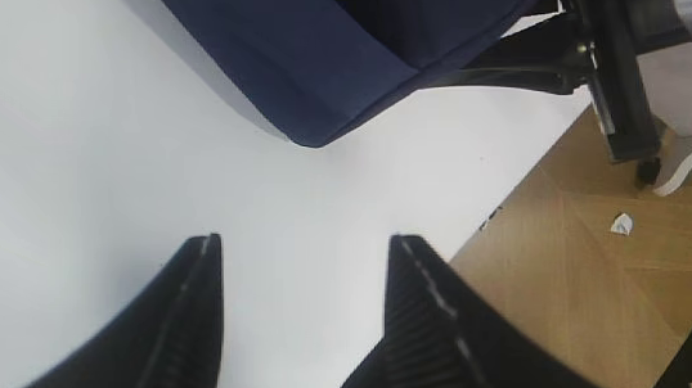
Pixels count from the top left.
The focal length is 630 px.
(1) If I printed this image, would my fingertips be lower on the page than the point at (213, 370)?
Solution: no
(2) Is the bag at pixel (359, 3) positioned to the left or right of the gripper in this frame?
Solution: right
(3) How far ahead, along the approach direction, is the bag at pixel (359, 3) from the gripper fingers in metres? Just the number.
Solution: 0.14
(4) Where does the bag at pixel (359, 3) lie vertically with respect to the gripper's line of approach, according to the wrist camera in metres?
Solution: 0.03 up
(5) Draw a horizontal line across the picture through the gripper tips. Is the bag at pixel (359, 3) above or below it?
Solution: above
